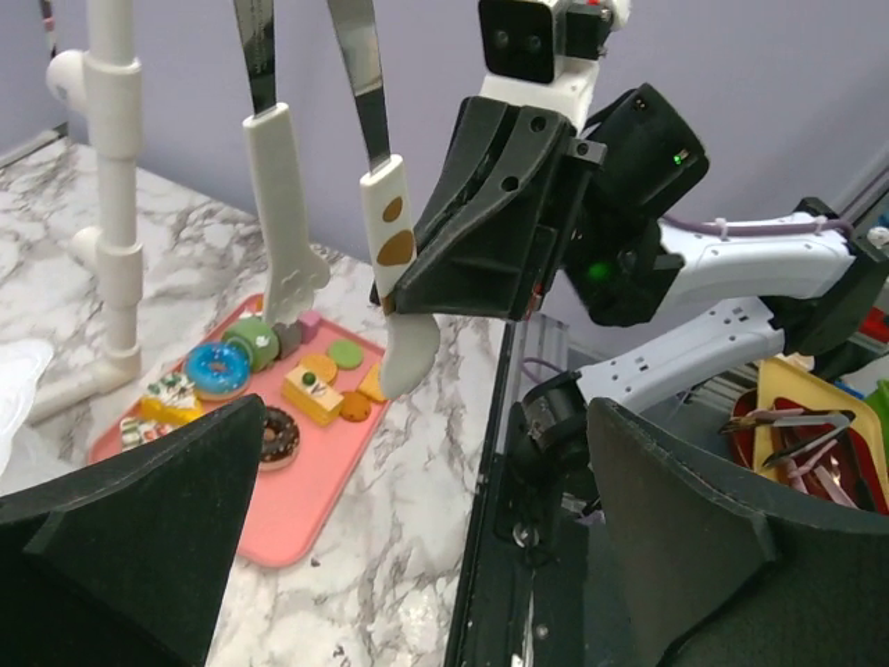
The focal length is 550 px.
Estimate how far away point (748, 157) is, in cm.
66.7
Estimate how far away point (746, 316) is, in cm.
51.9
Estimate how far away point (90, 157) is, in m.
0.775
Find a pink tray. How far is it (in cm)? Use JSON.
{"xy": [295, 496], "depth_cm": 53.6}
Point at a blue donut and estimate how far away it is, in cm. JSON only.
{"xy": [217, 367], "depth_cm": 58.3}
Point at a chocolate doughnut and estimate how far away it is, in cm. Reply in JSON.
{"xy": [282, 431], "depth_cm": 55.1}
